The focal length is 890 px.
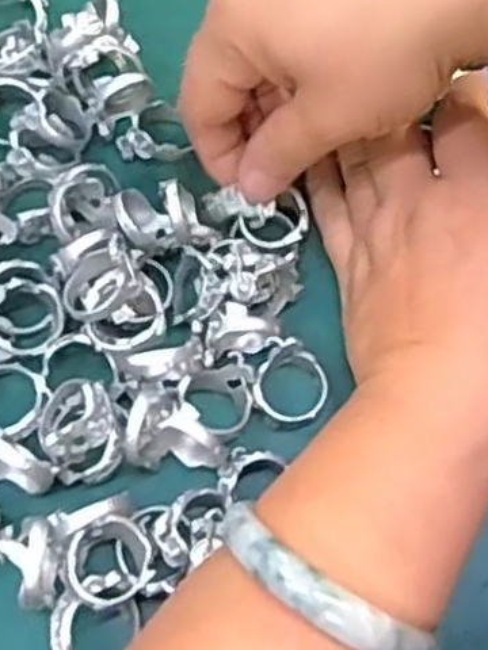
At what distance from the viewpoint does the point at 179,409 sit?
0.287 meters

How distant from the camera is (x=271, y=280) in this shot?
0.315m

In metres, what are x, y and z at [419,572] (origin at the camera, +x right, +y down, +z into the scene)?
(0.046, 0.063, 0.235)

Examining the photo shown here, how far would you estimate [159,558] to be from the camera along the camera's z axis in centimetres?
27.9

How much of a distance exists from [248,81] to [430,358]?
0.102 m

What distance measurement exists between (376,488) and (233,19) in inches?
5.50

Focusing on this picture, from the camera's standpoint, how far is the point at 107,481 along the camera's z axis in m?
0.297

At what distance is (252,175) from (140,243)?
0.046 m

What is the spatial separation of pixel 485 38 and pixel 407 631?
15.7cm

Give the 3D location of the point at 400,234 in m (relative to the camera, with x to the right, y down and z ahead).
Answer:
(0.051, -0.029, 0.281)

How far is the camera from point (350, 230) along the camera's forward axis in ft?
1.017

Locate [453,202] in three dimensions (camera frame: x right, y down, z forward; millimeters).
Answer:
(67, -39, 274)

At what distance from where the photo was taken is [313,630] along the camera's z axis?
0.738ft

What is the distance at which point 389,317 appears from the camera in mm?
276

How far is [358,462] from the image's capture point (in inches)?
9.76

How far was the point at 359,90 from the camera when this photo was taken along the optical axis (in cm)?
25.1

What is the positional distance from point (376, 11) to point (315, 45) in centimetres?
2.0
